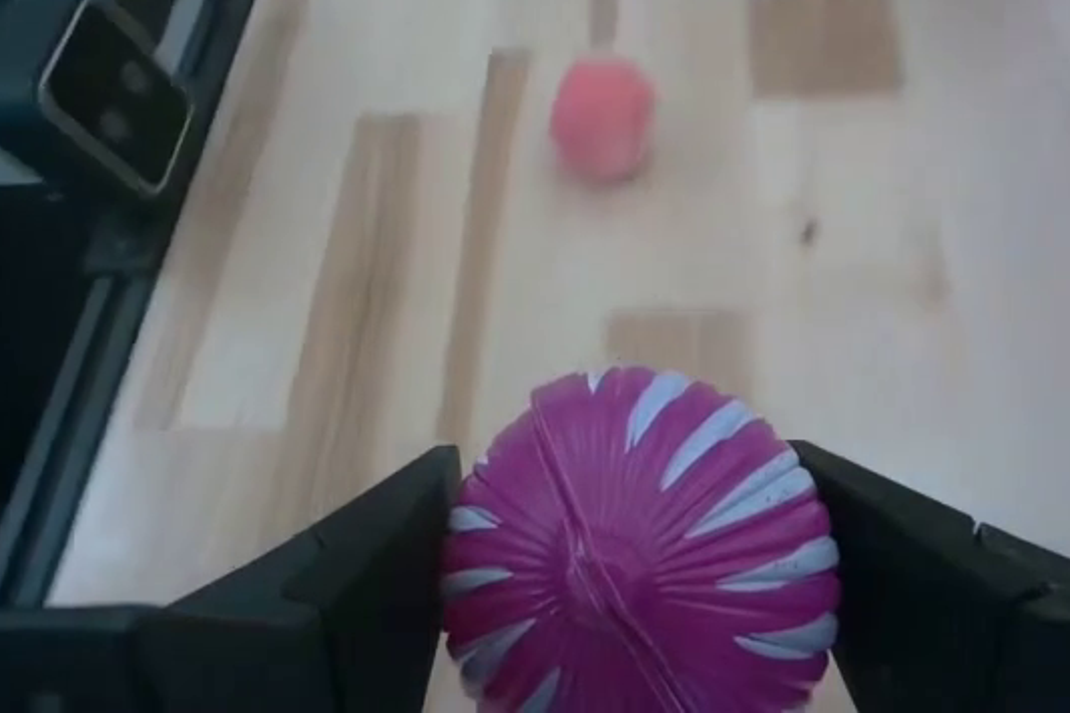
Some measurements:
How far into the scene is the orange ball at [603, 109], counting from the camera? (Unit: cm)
17.7 cm

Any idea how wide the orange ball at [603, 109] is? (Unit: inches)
1.1 in

